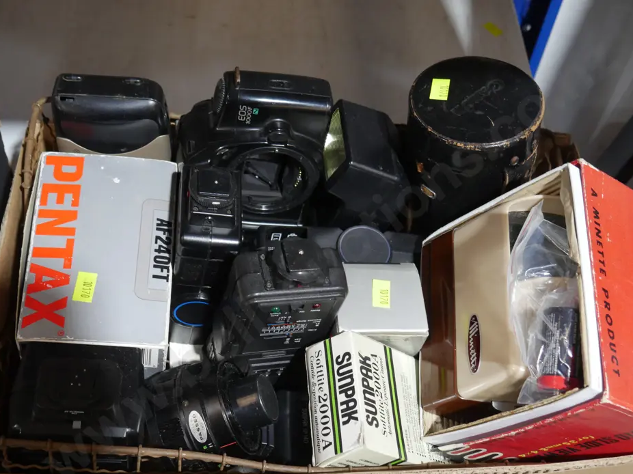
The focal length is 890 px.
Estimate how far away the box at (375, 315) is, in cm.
63.9
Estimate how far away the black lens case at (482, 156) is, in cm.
68.4
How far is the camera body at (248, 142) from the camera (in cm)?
65.4
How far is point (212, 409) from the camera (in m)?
0.49
